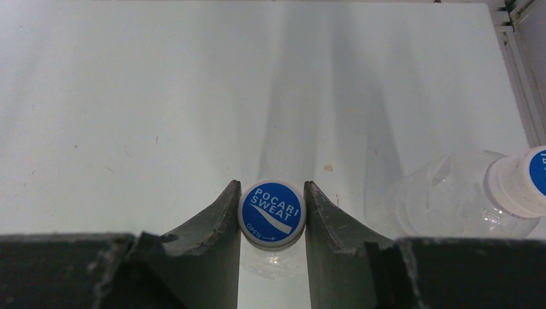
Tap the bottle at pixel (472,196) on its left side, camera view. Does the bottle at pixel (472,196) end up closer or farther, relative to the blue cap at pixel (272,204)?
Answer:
farther
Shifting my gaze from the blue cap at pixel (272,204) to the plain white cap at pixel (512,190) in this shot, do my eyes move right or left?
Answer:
right
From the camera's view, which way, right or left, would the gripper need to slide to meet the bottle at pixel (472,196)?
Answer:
right
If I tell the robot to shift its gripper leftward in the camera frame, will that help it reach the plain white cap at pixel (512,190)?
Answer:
no
